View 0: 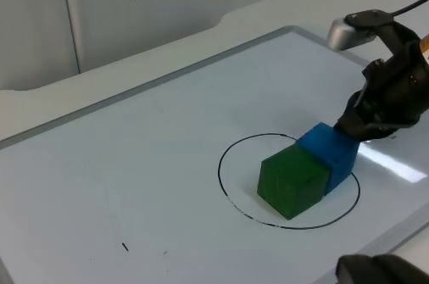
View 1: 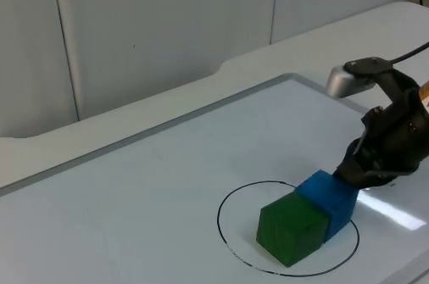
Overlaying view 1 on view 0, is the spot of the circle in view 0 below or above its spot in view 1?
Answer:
Above
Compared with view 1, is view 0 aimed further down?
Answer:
Yes
